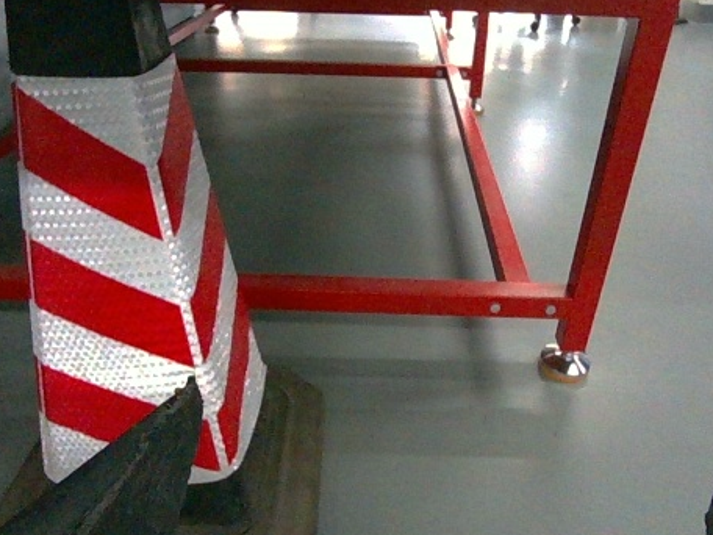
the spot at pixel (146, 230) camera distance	53.2 centimeters.
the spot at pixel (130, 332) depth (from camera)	57.1 centimeters.
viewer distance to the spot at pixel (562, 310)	87.2 centimeters.
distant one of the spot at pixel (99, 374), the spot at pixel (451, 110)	The spot at pixel (451, 110).
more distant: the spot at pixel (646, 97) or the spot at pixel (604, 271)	The spot at pixel (604, 271).
